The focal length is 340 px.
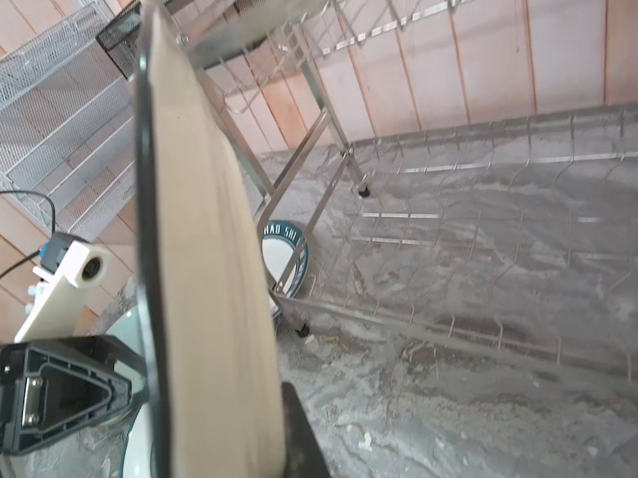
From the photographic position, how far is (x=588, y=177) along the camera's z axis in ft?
1.408

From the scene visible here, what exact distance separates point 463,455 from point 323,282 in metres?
0.224

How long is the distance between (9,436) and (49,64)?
0.603 m

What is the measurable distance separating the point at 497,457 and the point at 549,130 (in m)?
0.372

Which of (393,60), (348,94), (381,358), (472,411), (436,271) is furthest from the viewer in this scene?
(348,94)

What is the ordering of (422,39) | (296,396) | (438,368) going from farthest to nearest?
(422,39) > (438,368) > (296,396)

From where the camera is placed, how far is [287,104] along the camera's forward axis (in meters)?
0.702

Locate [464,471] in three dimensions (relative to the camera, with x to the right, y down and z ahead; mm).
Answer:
(107, 166, 308)

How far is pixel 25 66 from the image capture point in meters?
0.492

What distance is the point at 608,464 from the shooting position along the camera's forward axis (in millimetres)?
287

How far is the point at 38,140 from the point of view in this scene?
0.523 metres

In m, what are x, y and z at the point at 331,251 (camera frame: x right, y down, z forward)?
(0.012, 0.015, 0.509)

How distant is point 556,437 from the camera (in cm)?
30.4

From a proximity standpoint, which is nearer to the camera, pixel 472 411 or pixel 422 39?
pixel 472 411

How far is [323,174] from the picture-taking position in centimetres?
64.4

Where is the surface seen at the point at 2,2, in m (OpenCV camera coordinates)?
(-0.584, -0.411, 0.498)

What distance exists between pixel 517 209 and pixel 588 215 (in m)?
0.057

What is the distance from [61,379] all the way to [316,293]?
308 mm

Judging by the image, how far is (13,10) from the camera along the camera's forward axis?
1.681 feet

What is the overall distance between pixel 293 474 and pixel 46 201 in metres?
0.684

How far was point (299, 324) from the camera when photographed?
1.422ft

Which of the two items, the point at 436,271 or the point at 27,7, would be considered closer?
the point at 436,271

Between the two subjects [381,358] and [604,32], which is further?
[604,32]
